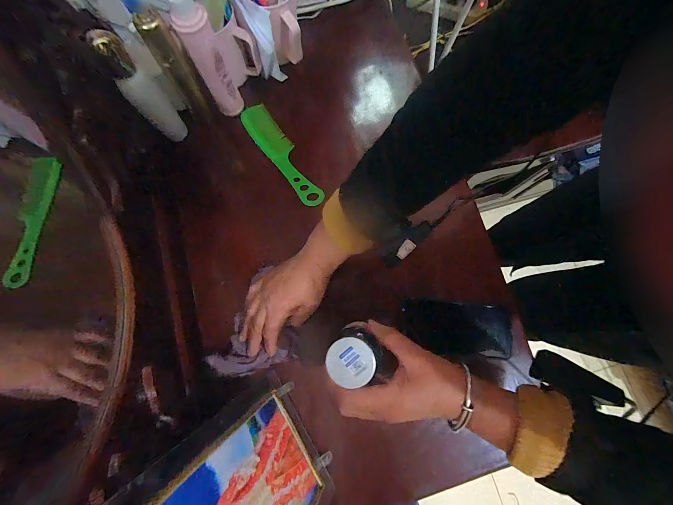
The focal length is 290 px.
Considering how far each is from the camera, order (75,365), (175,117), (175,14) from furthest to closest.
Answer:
1. (175,117)
2. (75,365)
3. (175,14)

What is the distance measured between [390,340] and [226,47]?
1.590 feet

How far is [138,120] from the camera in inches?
16.59

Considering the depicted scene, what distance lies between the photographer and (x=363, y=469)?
405mm

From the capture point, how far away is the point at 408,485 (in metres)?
0.397

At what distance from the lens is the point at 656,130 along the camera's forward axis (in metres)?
0.363

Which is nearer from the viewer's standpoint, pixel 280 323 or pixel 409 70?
pixel 280 323

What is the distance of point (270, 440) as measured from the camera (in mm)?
341

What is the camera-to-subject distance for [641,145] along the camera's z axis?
0.378 metres

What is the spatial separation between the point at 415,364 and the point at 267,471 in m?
0.208

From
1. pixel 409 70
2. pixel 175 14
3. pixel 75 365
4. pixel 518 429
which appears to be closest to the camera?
pixel 518 429

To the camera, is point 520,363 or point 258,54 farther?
point 258,54

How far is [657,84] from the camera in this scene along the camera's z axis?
347 millimetres

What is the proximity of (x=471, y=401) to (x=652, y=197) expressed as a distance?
0.378 metres

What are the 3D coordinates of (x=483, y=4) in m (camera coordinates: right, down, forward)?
(0.349, -0.586, 0.679)

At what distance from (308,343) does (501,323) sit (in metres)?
0.296

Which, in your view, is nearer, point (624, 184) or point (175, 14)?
point (175, 14)

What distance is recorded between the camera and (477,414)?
26.5 centimetres

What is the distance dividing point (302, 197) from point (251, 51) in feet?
0.812

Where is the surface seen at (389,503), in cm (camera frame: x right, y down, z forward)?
(7.1, 33.7, 38.5)

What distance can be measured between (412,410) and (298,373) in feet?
0.635

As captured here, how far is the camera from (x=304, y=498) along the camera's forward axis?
13.49 inches

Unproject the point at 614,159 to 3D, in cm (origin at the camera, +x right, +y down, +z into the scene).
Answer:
(38.7, -12.9, 39.9)
